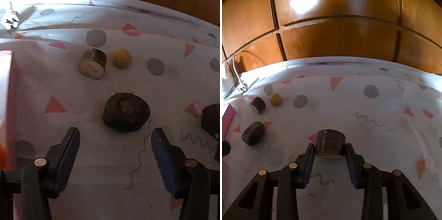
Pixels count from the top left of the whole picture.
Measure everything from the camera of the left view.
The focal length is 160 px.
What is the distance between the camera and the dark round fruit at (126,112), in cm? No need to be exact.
16cm

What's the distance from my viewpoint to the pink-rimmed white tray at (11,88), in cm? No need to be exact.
15cm

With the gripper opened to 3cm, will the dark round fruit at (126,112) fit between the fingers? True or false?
false

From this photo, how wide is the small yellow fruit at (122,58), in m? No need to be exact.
0.03m

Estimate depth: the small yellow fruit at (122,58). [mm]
220mm

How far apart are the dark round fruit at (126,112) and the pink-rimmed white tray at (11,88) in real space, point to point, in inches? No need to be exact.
5in

